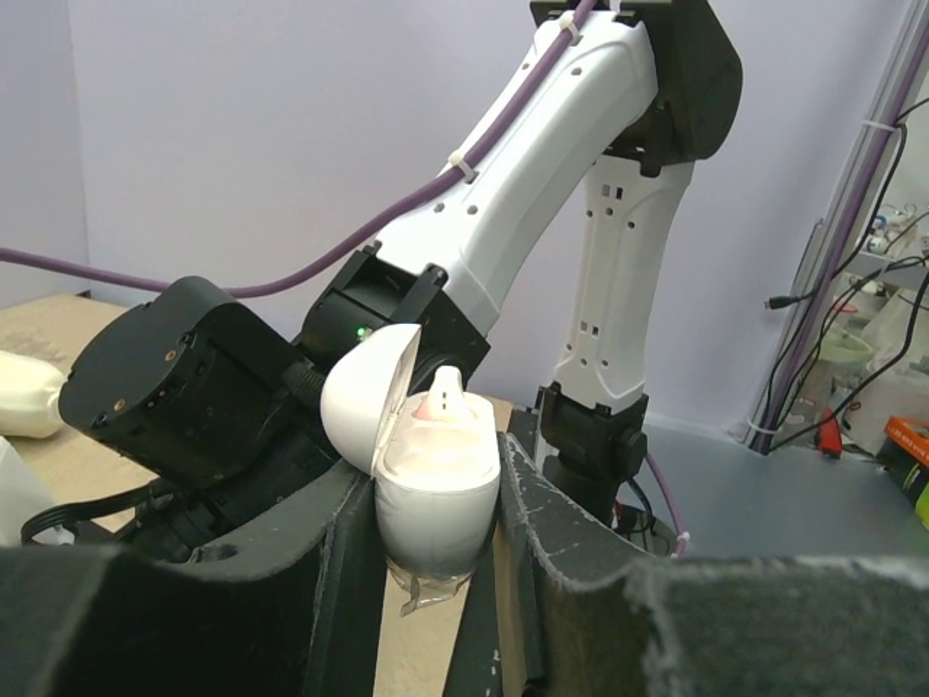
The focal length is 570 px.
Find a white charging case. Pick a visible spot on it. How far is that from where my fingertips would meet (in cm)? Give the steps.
Where the fingertips would meet: pixel (442, 446), depth ≈ 14.8 cm
White charging case: pixel (433, 468), depth ≈ 10.7 cm
Forward = object depth − fingertip depth = 10.7 − 14.8 = -4.1 cm
Right of the fingertips ≈ 0.1 cm
Down from the fingertips ≈ -0.3 cm
Total distance = √(forward² + right² + down²) = √((-4.1)² + 0.1² + (-0.3)²) = 4.1 cm
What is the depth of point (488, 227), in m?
0.272
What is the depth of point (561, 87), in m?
0.287
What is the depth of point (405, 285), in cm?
26.8
